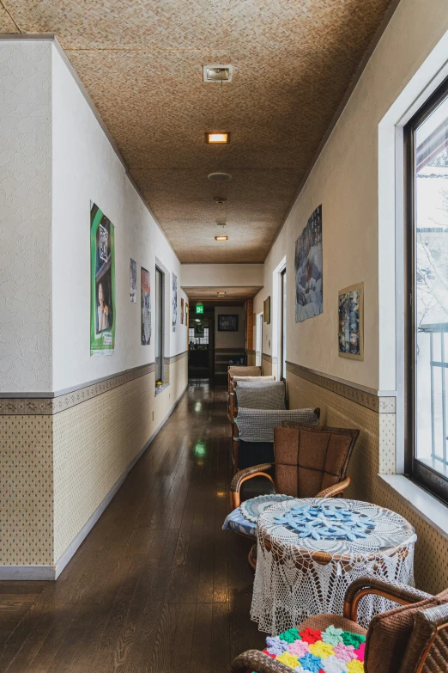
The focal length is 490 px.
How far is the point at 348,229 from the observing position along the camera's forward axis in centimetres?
330

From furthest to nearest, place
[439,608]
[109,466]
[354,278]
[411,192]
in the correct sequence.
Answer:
[109,466] > [354,278] > [411,192] > [439,608]

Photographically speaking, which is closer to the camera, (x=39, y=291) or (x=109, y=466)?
(x=39, y=291)

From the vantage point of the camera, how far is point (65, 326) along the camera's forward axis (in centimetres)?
292

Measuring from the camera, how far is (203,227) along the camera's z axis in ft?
24.2

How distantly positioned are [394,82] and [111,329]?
8.85ft

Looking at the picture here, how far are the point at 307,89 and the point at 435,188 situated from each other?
143cm

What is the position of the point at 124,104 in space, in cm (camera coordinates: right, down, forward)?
(-71, -164, 348)

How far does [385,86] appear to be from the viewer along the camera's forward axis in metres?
2.54

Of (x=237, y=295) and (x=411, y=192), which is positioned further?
(x=237, y=295)

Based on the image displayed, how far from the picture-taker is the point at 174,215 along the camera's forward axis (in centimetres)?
666

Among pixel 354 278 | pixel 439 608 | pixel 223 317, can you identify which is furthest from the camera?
pixel 223 317

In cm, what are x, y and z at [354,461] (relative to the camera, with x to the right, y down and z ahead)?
(84, 80, 315)

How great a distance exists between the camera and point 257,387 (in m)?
5.55

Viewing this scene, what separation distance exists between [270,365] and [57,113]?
21.5ft

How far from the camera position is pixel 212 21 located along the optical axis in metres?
2.55

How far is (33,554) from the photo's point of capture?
2738 millimetres

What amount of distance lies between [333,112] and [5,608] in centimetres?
371

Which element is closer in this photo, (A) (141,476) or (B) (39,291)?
(B) (39,291)

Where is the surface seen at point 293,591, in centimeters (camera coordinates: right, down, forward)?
(27, 98, 189)

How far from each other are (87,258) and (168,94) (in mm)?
1241

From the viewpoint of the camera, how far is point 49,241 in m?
2.70

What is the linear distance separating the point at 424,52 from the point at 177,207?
4.48 meters
